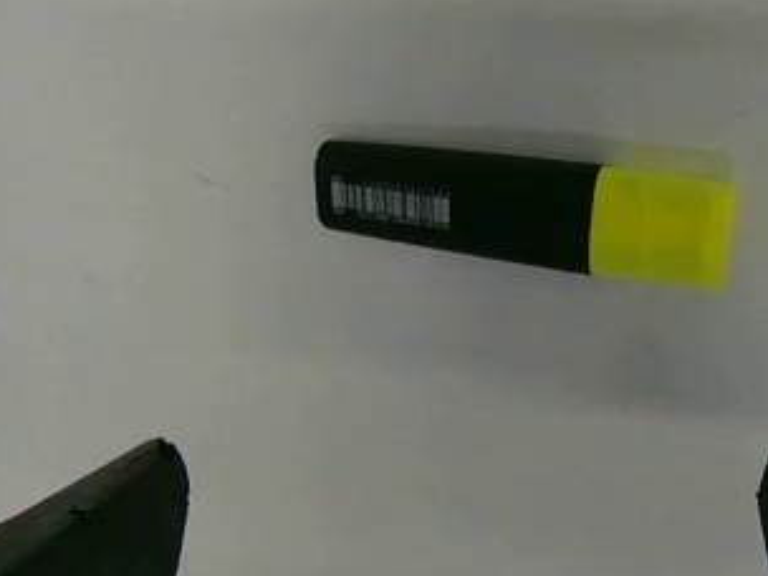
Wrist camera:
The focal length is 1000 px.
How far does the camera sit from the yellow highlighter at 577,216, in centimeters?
Around 23.2 cm.
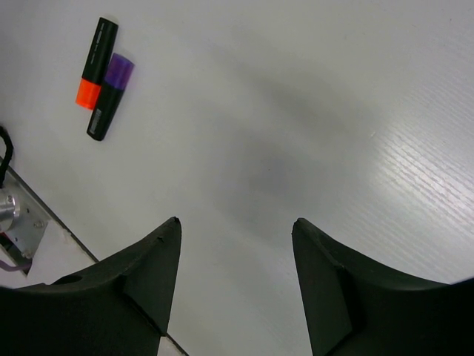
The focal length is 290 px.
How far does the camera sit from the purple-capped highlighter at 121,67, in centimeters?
Around 32.6 cm.
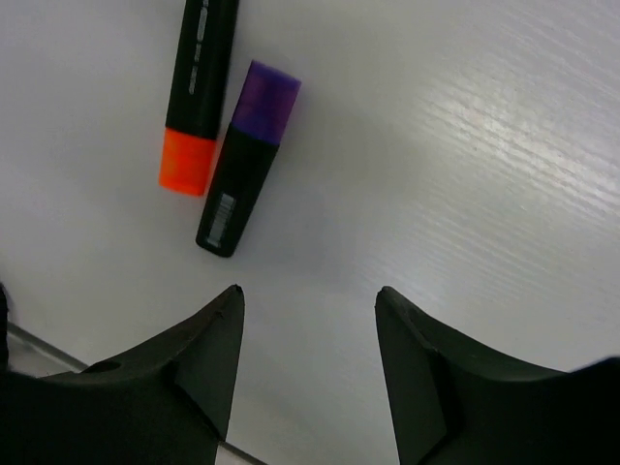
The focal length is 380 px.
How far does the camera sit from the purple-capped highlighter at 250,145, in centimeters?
Around 18.9 cm.
